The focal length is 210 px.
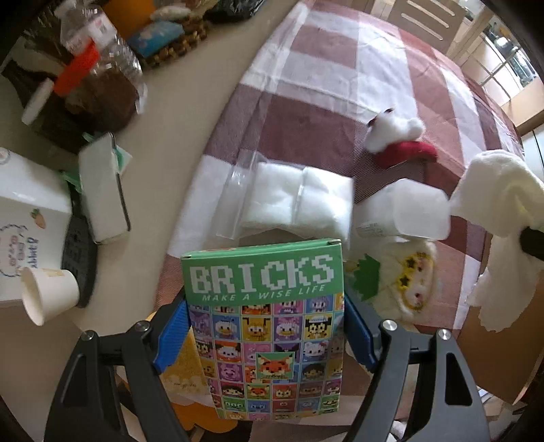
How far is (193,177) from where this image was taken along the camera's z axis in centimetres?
20.5

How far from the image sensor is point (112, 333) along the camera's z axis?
19.1 cm

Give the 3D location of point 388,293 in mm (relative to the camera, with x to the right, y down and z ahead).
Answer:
(93, 52, 138)

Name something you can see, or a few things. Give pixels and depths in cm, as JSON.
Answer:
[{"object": "yellow-eyed plush", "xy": [411, 282], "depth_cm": 13.4}, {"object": "white-and-red plush", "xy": [394, 136], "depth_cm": 16.3}, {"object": "frosted white container", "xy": [405, 213], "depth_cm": 12.8}]

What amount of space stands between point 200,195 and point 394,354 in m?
0.203

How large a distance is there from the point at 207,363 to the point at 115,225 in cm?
19.2

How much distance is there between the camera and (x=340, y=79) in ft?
0.742

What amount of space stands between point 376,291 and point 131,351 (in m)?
0.164

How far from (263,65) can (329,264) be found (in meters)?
0.274

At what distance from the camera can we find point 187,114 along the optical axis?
22.0 cm

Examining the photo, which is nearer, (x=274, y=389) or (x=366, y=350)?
(x=366, y=350)

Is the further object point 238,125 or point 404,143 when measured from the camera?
point 238,125

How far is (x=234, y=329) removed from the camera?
0.092 metres

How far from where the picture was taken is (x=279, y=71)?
0.225 meters

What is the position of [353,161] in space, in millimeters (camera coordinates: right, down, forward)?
(95, -73, 211)

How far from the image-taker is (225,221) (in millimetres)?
203

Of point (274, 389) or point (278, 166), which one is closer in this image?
point (274, 389)

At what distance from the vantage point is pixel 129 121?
0.729 feet
